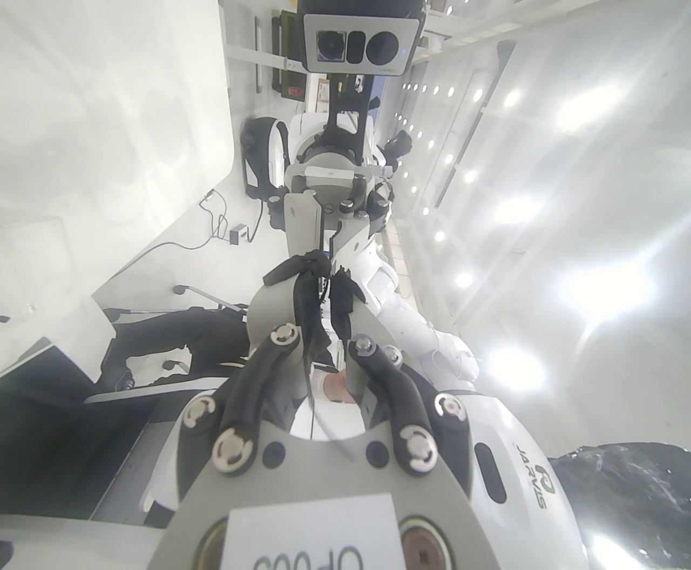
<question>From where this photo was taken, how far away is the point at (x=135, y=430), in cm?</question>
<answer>55.3cm</answer>
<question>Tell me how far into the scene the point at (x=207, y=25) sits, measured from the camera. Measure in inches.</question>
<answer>14.0in</answer>
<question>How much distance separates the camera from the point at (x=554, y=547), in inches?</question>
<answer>11.9in</answer>
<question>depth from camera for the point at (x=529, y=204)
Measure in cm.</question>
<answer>420.9cm</answer>
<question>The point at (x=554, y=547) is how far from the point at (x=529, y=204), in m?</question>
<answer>5.312m</answer>
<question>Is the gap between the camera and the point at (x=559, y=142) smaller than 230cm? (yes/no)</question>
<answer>No</answer>
